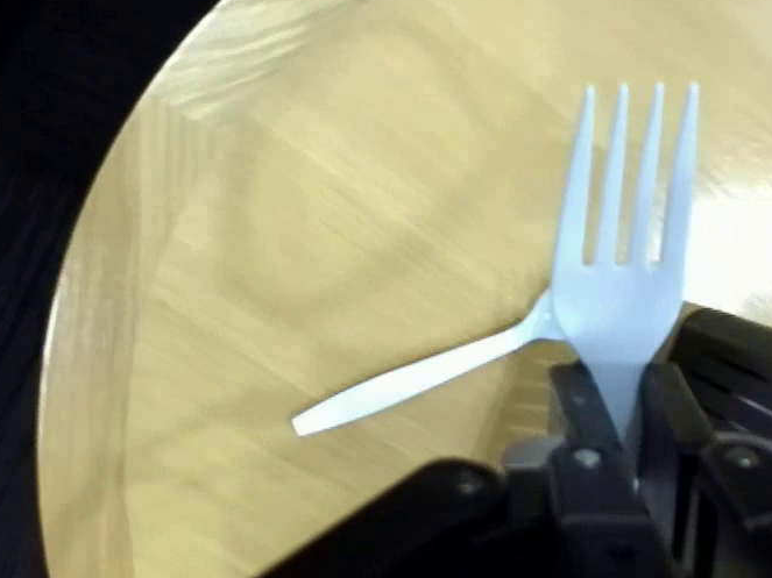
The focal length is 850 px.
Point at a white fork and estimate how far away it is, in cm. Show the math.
Location: (617, 299)
Edge pixels: (555, 251), (683, 264)
Apparent size = √((683 − 555)² + (264 − 251)²) = 129 px
Real size ≈ 2.6 cm
Depth = focal length × real size ÷ apparent size = 850 × 2.6 ÷ 129 = 17.1 cm
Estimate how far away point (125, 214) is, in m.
0.313
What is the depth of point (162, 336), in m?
0.332
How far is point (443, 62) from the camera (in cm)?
34.0
